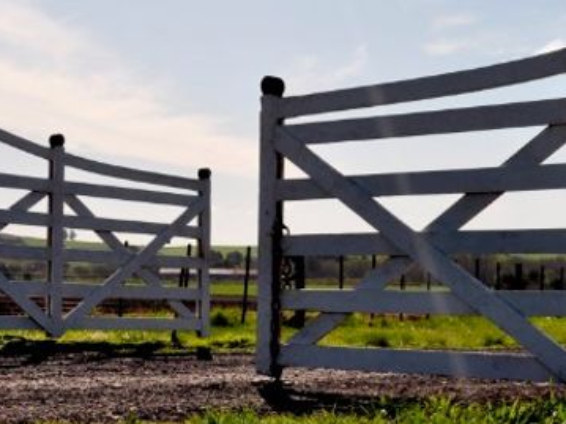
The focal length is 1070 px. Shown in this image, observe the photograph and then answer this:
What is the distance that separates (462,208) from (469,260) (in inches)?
1984

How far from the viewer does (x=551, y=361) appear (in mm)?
6384

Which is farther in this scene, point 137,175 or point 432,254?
point 137,175

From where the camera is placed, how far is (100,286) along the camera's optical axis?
12.6m

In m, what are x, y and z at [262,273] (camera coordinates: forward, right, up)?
(7.69, -0.15, -0.44)

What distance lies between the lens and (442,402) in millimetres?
5073

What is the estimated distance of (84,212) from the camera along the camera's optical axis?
12.4m

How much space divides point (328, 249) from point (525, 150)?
1.53 m

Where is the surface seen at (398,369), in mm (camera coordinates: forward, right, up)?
(6976, 745, -1022)

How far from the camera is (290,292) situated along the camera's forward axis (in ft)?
24.8

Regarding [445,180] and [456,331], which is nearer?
[445,180]

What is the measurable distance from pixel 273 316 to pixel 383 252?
111cm

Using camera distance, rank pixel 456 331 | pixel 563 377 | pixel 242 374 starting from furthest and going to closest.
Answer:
pixel 456 331, pixel 242 374, pixel 563 377

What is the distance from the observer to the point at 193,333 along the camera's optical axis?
1479 cm

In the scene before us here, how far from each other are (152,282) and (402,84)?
272 inches

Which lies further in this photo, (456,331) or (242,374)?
(456,331)

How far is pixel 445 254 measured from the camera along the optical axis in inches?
264

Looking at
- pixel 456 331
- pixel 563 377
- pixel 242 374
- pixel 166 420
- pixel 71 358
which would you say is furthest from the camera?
pixel 456 331

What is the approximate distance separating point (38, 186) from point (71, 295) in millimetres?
1417

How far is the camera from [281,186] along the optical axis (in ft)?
25.0

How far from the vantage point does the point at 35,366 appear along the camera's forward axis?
8.45m

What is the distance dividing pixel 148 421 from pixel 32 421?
55cm

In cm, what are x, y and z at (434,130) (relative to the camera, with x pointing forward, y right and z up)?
(696, 98, 53)
